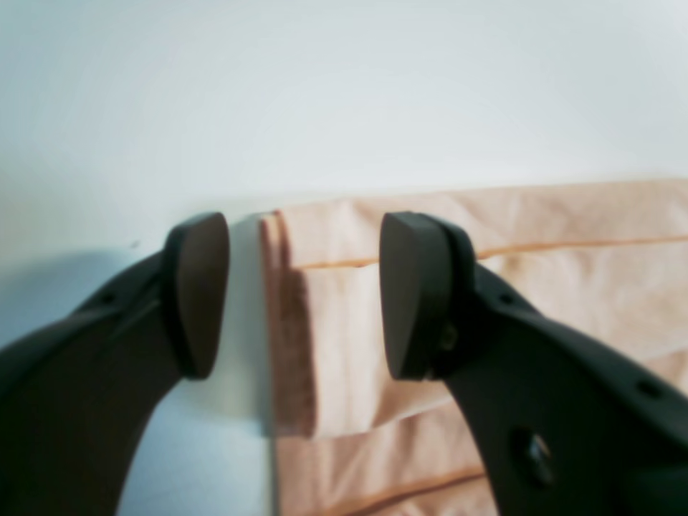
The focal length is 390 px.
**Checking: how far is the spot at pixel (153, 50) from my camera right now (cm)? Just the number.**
15.0

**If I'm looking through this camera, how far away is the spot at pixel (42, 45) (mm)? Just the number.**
142

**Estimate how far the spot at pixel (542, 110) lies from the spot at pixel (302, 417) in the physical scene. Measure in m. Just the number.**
0.172

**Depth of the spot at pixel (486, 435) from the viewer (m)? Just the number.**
0.082

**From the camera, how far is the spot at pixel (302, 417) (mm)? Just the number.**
141

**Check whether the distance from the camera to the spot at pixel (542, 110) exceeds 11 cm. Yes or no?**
yes

